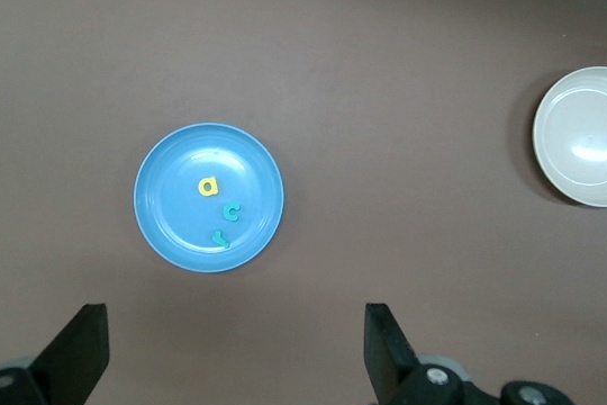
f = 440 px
i need the depth for the blue plate
Answer in inches.
Answer:
Somewhere near 23.3 inches.
From this photo, how wide is the blue plate, in inches?
Answer:
7.8 inches
